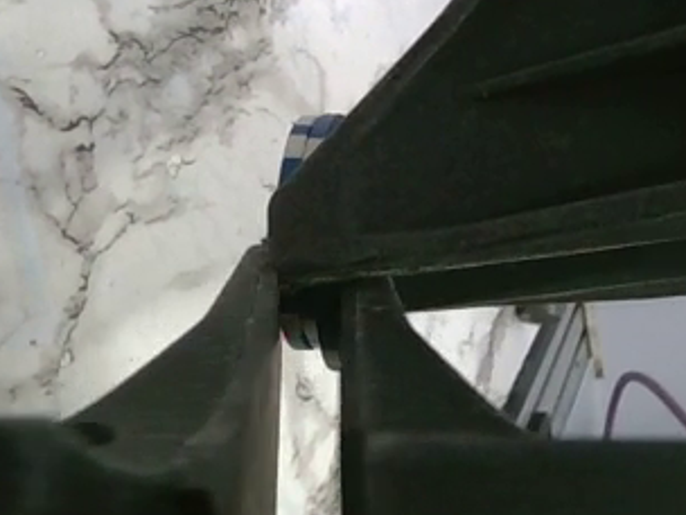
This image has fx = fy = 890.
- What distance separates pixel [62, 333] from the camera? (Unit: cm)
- 21.0 centimeters
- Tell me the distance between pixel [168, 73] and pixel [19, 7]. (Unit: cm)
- 5.7 centimeters
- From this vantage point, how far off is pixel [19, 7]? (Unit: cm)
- 20.0 centimeters
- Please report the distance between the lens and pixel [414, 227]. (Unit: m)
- 0.123 meters
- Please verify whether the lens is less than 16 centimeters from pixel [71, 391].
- no
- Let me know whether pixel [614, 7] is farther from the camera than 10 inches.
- no
